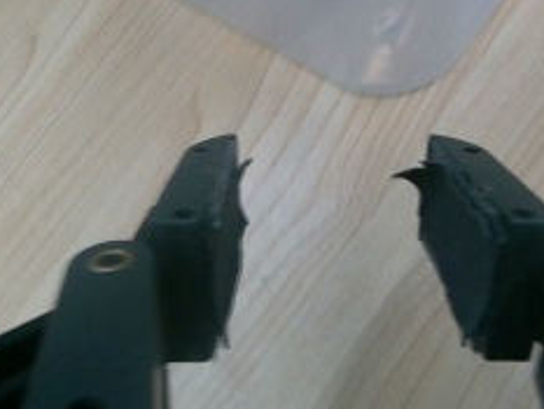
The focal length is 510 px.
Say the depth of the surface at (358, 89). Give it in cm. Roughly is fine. 17
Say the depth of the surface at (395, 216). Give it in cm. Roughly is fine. 15
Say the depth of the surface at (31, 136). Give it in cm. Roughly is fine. 21
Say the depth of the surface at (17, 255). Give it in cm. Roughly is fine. 19
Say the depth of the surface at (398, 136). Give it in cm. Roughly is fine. 16
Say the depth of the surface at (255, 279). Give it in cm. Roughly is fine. 16
